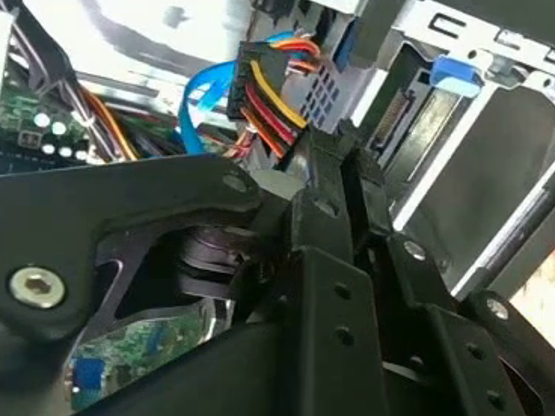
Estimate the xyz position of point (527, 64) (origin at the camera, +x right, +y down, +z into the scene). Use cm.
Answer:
(8.2, -4.8, 19.4)

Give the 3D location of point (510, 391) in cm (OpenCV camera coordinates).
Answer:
(3.5, 2.8, 8.9)

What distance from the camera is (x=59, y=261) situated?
7.9cm

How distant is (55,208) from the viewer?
0.286 ft

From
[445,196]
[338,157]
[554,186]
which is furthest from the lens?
[445,196]

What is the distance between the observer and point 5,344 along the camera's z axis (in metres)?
0.069

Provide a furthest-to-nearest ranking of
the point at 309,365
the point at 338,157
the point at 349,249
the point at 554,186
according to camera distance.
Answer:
the point at 554,186 → the point at 338,157 → the point at 349,249 → the point at 309,365

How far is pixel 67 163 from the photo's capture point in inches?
13.87

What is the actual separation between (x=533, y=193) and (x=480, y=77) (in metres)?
0.059

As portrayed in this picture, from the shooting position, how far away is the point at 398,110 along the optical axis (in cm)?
21.6

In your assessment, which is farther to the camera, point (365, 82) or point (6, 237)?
point (365, 82)

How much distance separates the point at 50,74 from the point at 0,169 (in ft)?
0.459

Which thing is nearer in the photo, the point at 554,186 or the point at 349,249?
the point at 349,249

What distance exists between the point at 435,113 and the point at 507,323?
11.7 centimetres

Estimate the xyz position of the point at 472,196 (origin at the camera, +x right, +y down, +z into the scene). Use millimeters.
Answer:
(97, -6, 293)

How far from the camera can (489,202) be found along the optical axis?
274 mm

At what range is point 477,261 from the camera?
10.18 inches

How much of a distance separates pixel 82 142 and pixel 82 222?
0.276 meters

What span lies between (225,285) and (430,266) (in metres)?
0.044

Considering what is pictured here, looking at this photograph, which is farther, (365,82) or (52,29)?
(52,29)

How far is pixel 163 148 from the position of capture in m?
0.313

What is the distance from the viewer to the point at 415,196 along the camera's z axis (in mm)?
242

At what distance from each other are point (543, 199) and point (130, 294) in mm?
189
